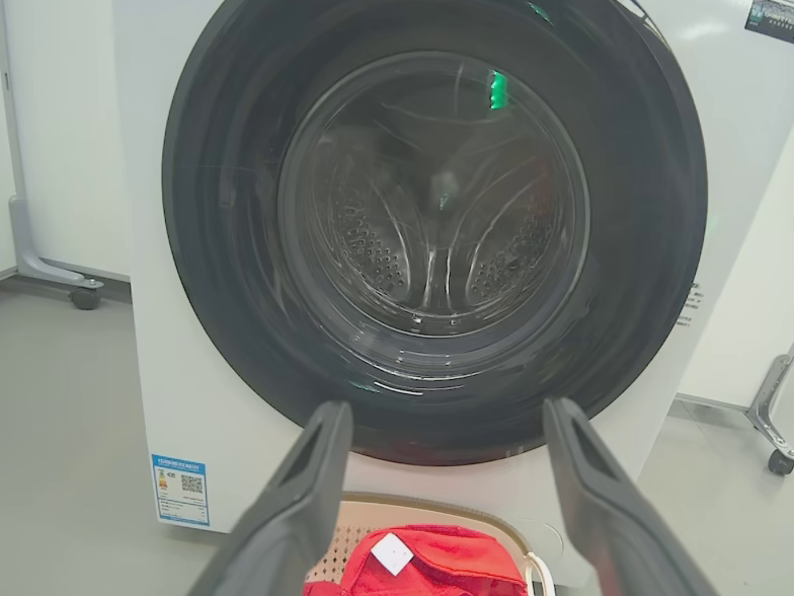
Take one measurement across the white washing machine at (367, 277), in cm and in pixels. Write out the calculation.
Physical size ≈ 61.4 cm
Edge pixels: (133, 277), (725, 277)
Apparent size = 725 − 133 = 592 px
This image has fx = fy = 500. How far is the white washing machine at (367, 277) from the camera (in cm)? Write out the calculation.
Depth = focal length × physical size / apparent size = 500 × 61.4 / 592 = 51.9 cm
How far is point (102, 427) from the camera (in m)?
0.745
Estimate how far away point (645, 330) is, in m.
0.470
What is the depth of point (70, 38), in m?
0.887
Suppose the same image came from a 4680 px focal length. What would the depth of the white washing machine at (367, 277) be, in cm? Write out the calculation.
Depth = focal length × physical size / apparent size = 4680 × 61.4 / 592 = 485.4 cm
